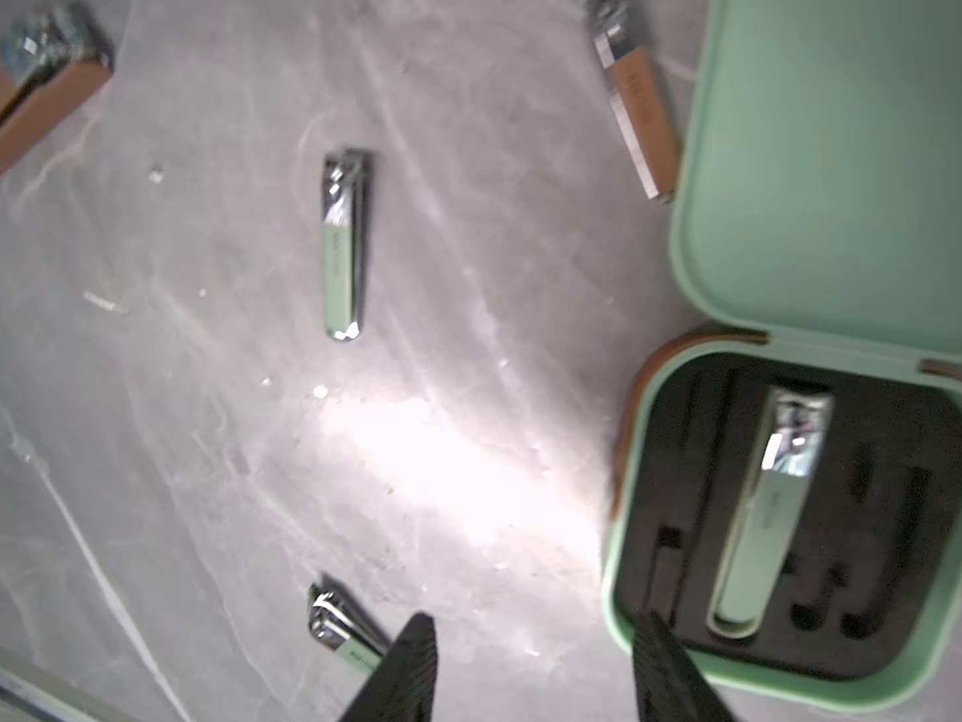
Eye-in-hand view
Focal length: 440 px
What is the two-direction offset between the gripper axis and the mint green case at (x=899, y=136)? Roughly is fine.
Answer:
11 centimeters right, then 9 centimeters up.
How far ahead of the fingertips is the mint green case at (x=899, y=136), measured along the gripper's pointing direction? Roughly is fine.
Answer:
9 centimeters.
